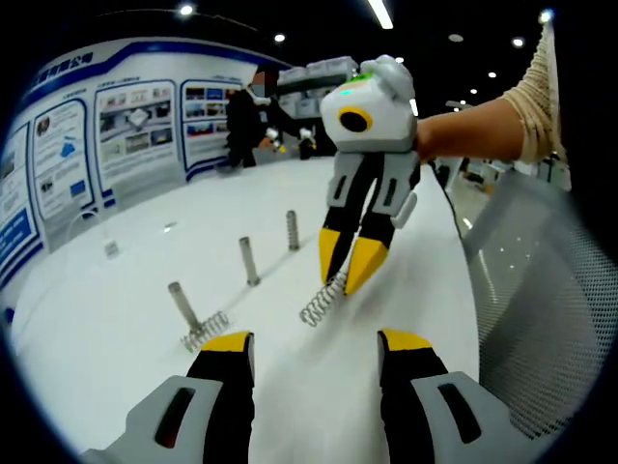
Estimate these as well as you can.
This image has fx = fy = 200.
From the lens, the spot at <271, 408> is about 10.5cm away.
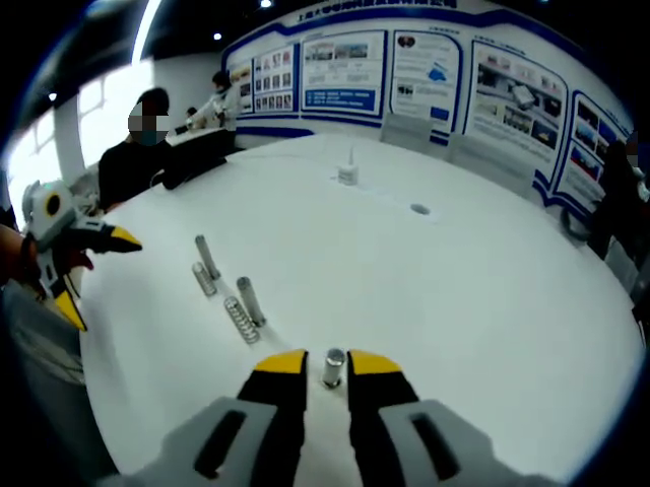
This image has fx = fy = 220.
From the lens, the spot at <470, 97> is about 116.6cm away.
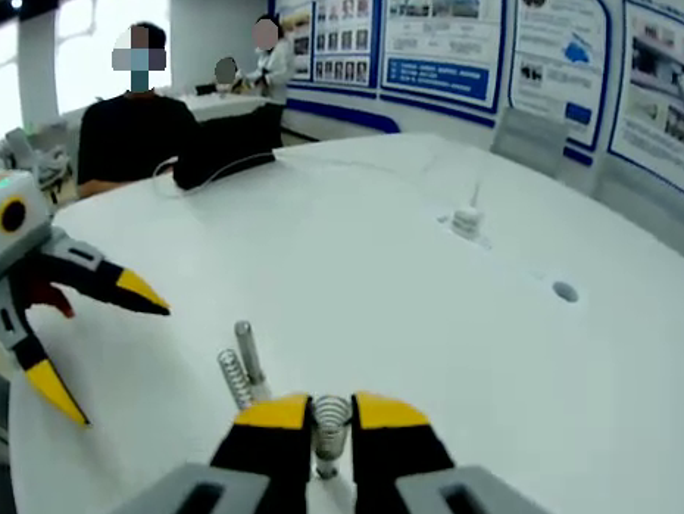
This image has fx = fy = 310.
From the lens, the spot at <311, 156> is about 69.1cm away.
